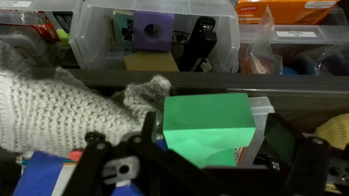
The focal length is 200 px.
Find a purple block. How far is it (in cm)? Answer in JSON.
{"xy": [155, 45], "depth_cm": 40.5}
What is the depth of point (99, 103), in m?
0.17
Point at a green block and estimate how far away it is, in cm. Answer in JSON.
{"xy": [208, 114], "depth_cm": 16.5}
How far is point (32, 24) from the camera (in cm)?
39.9
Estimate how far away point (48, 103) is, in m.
0.16
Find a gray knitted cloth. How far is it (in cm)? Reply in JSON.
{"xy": [63, 114], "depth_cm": 16.6}
